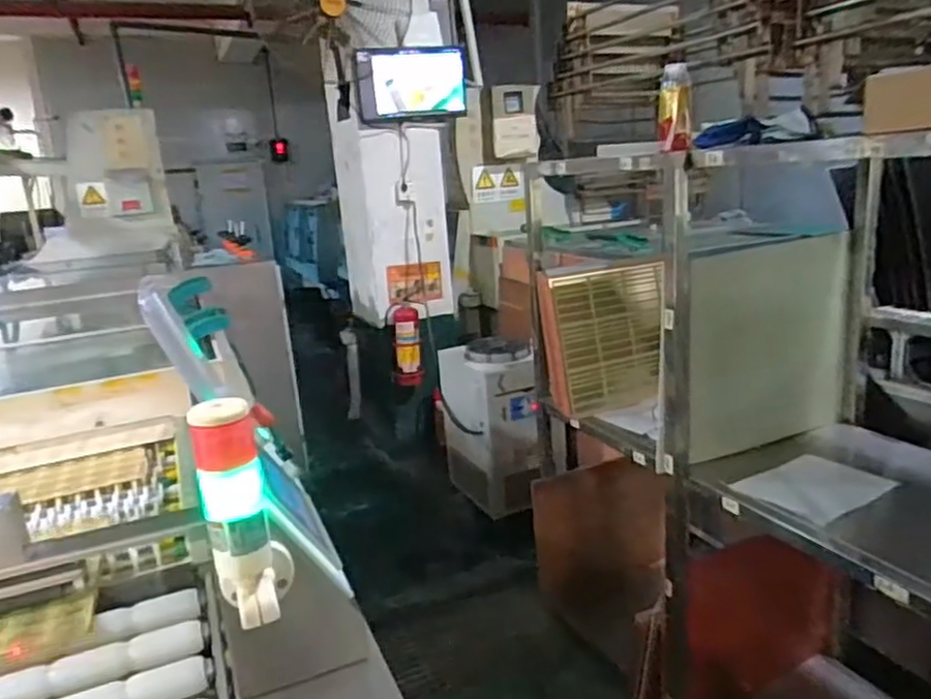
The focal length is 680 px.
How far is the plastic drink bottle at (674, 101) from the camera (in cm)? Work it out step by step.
Edge pixels: (673, 62), (674, 151)
Physical size ≈ 19.4 cm
Size in pixels = √((674 − 673)² + (151 − 62)²) = 89 px
Depth = focal length × physical size ÷ size in pixels = 680 × 19.4 ÷ 89 = 148.2 cm
